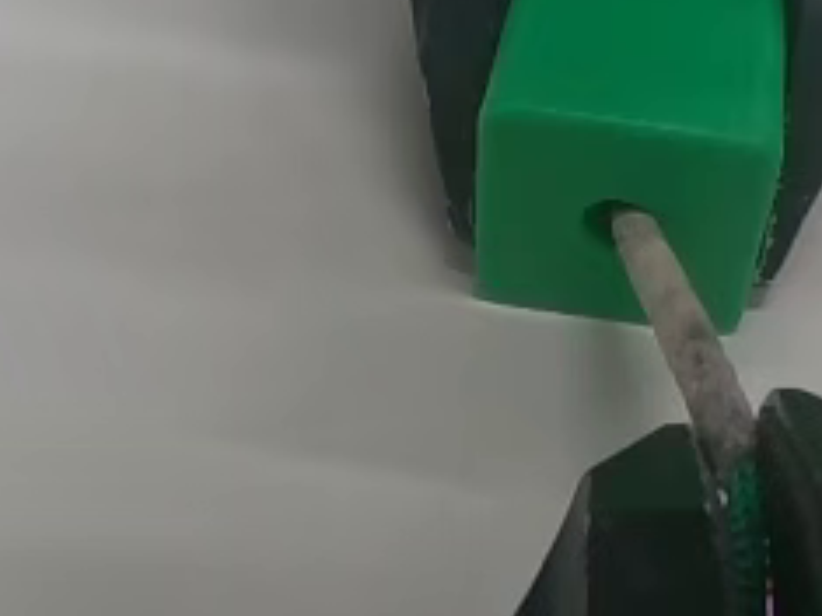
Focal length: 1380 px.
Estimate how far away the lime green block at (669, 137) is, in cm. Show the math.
Actual size ≈ 2.8 cm
Opposite edges: (485, 111), (779, 153)
Apparent size = √((779 - 485)² + (153 - 111)²) = 297 px
Distance from the camera = focal length × actual size / apparent size = 1380 × 2.8 / 297 = 13.0 cm
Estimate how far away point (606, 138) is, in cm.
13.2
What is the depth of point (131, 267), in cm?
14.8
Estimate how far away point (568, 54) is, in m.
0.137
